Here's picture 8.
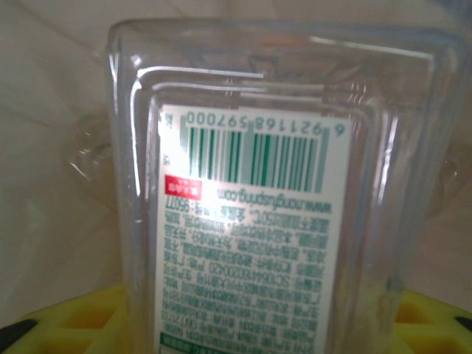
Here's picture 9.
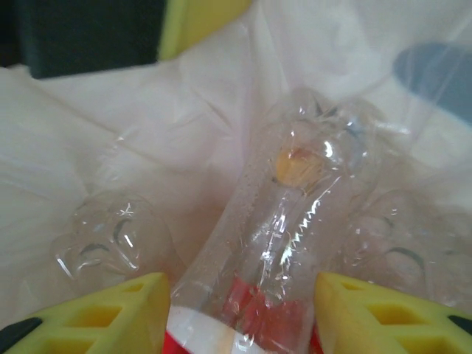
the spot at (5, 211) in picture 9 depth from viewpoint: 14.0 cm
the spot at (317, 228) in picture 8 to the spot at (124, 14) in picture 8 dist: 16.9 cm
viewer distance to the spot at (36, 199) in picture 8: 15.9 cm
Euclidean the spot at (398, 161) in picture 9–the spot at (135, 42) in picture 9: 13.2 cm
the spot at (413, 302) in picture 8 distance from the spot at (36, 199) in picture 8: 17.9 cm
